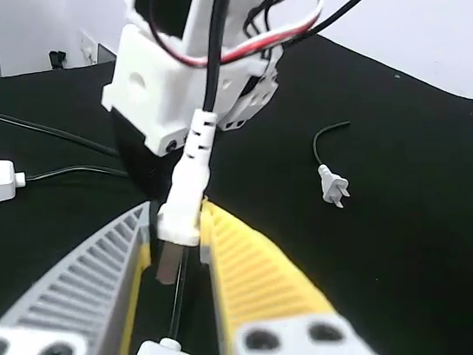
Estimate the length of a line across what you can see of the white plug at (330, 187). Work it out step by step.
Actual span ≈ 2.5 cm
Edge pixels: (323, 198), (339, 175)
Apparent span = √((339 − 323)² + (198 − 175)²) = 28 px
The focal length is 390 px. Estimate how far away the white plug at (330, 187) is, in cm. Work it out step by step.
Depth = focal length × actual span / apparent span = 390 × 2.5 / 28 = 34.8 cm
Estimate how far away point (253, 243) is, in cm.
10.6
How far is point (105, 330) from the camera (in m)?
0.076
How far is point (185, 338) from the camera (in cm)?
22.5
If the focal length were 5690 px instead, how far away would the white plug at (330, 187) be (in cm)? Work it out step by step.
Depth = focal length × actual span / apparent span = 5690 × 2.5 / 28 = 508.0 cm
